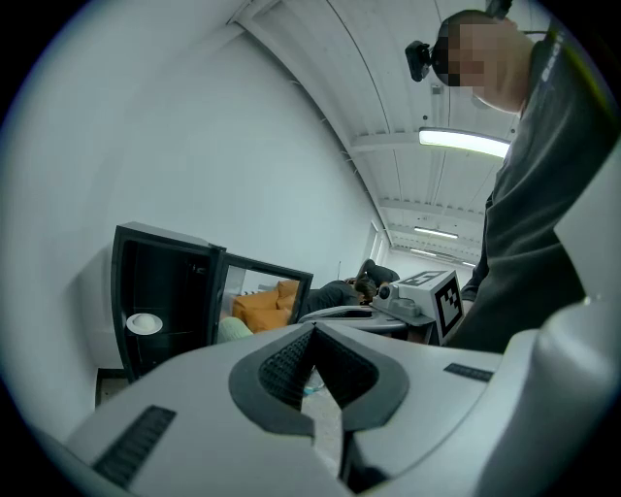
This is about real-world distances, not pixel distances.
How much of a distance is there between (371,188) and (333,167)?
1.320 m

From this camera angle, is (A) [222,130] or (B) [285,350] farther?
(A) [222,130]

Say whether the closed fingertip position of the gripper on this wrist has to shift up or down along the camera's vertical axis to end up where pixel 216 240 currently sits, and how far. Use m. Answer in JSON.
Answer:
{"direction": "up", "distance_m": 0.116}

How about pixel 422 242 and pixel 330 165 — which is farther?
pixel 422 242

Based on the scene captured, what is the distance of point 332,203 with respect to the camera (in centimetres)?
210.9

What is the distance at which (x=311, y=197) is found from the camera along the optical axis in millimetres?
1751

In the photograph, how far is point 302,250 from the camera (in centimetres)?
180.4

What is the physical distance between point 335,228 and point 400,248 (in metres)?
3.814

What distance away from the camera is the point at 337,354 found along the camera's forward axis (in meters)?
0.076

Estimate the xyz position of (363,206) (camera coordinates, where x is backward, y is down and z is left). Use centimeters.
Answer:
(-298.8, -90.7, -109.9)

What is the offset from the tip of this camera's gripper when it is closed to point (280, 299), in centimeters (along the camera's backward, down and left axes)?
(-51.7, 17.5, 14.8)

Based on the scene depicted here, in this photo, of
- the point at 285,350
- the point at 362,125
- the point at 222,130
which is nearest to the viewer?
the point at 285,350

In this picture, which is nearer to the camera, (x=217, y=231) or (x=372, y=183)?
(x=217, y=231)

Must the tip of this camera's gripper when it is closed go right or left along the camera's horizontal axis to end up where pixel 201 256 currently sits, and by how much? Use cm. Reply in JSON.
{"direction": "left", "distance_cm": 46.2}

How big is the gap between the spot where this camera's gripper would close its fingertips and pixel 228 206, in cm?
120.0

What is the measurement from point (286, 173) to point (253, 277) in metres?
1.202

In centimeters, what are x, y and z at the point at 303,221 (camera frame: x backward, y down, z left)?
(-172.2, -31.7, 10.7)

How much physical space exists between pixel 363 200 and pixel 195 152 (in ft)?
9.557

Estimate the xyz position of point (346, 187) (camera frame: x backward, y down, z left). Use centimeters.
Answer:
(-233.5, -102.5, -58.5)

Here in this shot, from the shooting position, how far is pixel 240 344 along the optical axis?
0.069 m

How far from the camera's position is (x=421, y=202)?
2.877 meters

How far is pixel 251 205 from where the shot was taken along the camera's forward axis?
118.9 centimetres

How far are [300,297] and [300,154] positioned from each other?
1512 millimetres

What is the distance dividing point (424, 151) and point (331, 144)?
1387mm

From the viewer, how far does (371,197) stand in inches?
127.65

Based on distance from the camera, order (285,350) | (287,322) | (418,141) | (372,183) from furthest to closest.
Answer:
1. (372,183)
2. (418,141)
3. (287,322)
4. (285,350)

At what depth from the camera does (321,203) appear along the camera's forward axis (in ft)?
6.290
